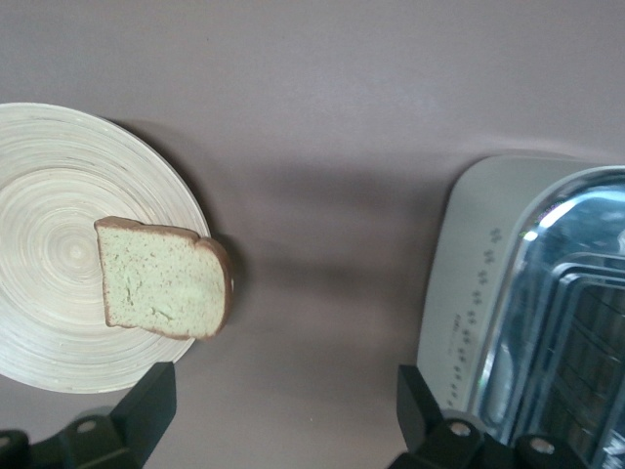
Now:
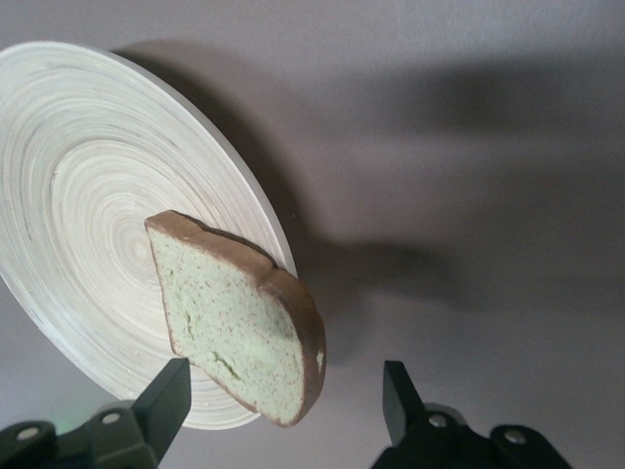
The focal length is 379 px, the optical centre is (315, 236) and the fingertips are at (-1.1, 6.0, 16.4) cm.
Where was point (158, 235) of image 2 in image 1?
[108, 231]
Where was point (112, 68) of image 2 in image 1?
[91, 122]
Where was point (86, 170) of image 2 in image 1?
[32, 191]
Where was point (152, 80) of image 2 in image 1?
[123, 130]
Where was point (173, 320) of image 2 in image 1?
[112, 297]
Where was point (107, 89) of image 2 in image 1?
[78, 134]
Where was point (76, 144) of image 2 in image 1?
[29, 172]
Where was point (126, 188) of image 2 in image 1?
[70, 203]
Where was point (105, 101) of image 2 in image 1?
[72, 141]
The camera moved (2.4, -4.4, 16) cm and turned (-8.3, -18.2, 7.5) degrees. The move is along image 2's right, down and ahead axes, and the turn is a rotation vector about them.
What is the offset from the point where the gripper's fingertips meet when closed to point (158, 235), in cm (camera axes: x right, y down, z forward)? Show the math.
In image 1: (108, 231)
Lens distortion: small
With the camera's turn undone = (108, 231) rotated by (8.3, 18.2, -7.5) degrees = (242, 196)
Shift in x = 242 - 158 = 84 px
Pixels from centre = 242 - 315 = -73 px
Depth = (focal length * move right - pixels from centre * move ahead) / shift = (379 * 2.4 - (-73) * 16) / 84 = (909.6 - (-1168)) / 84 = 2077.6 / 84 = 24.7 cm
Right of the camera = (x - centre x) * depth / focal length = (158 - 315) * 24.7 / 379 = -10.2 cm
Down from the camera = (y - centre y) * depth / focal length = (235 - 236) * 24.7 / 379 = -0.1 cm
Offset = (right, down, depth) - fingertips = (-10.2, -0.1, 24.7) - (-1.1, 6.0, 16.4) = (-9.1, -6.1, 8.3) cm
Between the fingers? no
